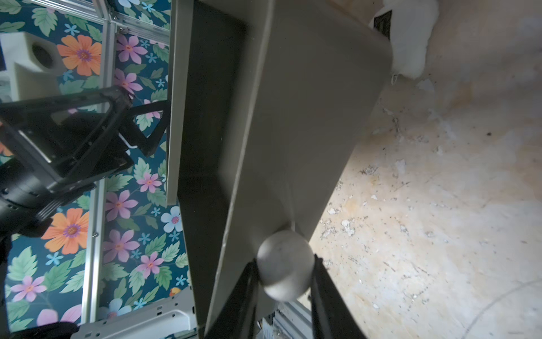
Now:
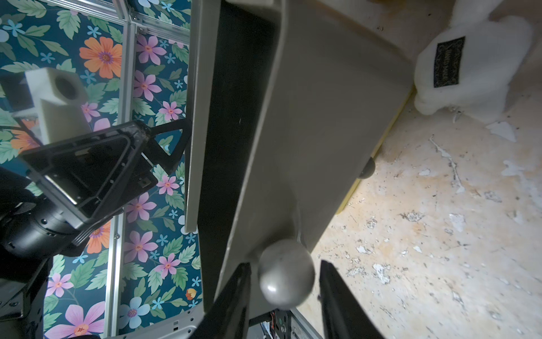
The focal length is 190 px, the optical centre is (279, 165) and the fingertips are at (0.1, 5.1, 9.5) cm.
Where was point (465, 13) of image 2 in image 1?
out of view
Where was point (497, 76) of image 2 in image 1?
[417, 40]
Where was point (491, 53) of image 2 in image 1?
[410, 21]
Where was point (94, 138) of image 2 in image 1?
[74, 100]
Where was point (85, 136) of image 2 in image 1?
[64, 97]
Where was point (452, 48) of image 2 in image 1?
[384, 20]
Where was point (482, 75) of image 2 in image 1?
[407, 40]
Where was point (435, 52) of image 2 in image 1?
[373, 24]
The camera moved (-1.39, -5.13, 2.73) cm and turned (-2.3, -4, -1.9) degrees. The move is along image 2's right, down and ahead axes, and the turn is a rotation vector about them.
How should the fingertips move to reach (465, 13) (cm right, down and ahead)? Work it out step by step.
Same point in image 1: out of view, so can't triangulate
Depth ≈ 14.3 cm
Right of the camera ≈ 14.1 cm
Down from the camera ≈ -10.8 cm
Offset = (right, down, depth) - fingertips = (14.1, -10.8, 14.3) - (0.1, 5.1, 9.5) = (14.0, -15.9, 4.8) cm
Between the fingers? no
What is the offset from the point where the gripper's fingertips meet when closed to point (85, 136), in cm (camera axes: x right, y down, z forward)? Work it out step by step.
Same point in image 1: (64, 97)
Lens distortion: small
Without the rotation = (64, 97) rotated by (2.3, 4, 1.9) degrees = (91, 87)
Parallax in y = 87 - 136 = -49 px
Pixels from centre = 87 - 165 = -78 px
Depth = (focal length * move down - pixels from centre * move ahead) / parallax = (190 * (-5.13) - (-78) * 2.73) / (-49) = (-974.7 - (-212.94)) / (-49) = -761.76 / (-49) = 15.5 cm
Right of the camera ≈ -15.9 cm
Down from the camera ≈ -2.2 cm
Offset = (right, down, depth) - fingertips = (-15.9, -2.2, 15.5) - (0.1, 5.1, 9.5) = (-16.0, -7.3, 6.0) cm
Between the fingers? no
